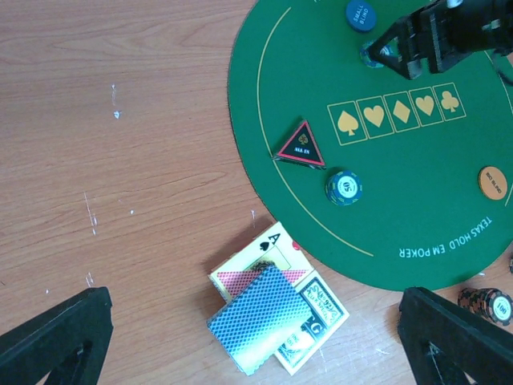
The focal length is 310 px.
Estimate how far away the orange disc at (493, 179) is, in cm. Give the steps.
True size: about 4.9 cm
Opposite edges: (493, 167), (493, 200)
Size in pixels = 200 - 167 = 33 px
Distance from the camera = focal length * true size / size in pixels = 310 * 4.9 / 33 = 46.0 cm
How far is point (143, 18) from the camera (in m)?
0.361
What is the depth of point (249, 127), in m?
0.370
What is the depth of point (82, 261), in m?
0.301
